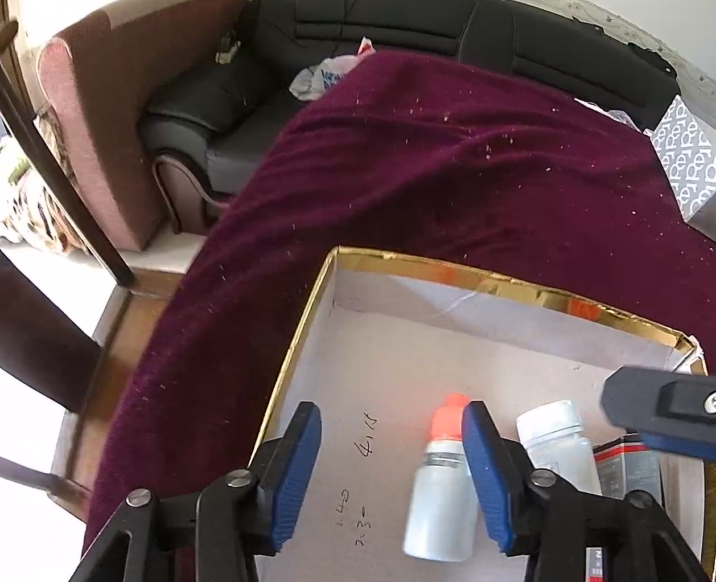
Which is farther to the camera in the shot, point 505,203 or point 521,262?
point 505,203

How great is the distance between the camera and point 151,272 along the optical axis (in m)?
0.53

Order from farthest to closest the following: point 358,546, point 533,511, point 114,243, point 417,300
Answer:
point 114,243 → point 417,300 → point 358,546 → point 533,511

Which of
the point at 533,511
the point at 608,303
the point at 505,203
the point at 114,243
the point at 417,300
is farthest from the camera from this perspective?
the point at 114,243

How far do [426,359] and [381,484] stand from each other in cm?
6.4

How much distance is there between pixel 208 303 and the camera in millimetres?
174

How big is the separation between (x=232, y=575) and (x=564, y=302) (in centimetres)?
17.1

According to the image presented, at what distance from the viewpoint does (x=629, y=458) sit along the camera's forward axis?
112mm

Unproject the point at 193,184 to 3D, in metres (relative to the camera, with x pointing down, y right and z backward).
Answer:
(-0.360, -0.546, -1.027)

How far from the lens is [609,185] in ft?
0.93

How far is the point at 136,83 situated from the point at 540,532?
1254 mm

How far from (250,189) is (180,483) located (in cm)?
18.9

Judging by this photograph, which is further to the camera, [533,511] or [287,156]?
[287,156]

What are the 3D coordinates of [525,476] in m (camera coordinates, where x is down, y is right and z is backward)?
(0.043, 0.039, -0.067)

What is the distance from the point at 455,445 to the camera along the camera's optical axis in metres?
0.12

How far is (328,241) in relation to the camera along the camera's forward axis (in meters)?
0.20

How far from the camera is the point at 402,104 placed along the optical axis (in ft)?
1.07

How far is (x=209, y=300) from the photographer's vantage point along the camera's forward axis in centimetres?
17.5

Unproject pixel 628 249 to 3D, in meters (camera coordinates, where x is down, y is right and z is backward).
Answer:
(-0.043, 0.231, -0.233)

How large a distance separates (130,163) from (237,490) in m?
1.22

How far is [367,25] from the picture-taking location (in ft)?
3.23

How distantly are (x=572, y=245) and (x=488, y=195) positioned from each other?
0.08m

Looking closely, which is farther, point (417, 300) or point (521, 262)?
point (521, 262)
